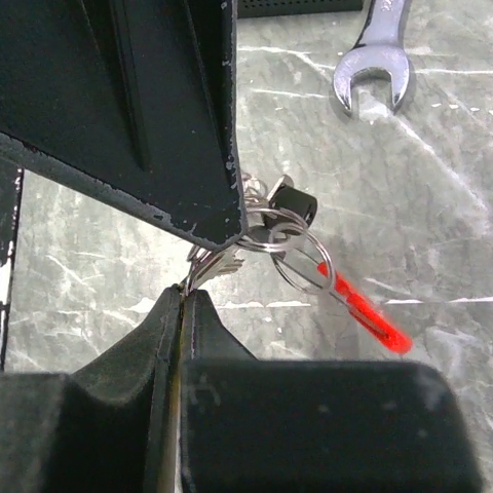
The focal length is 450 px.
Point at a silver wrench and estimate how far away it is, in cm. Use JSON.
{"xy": [377, 57], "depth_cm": 26.0}
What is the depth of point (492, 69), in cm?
24.5
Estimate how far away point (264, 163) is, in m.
0.281
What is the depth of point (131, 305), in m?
0.293
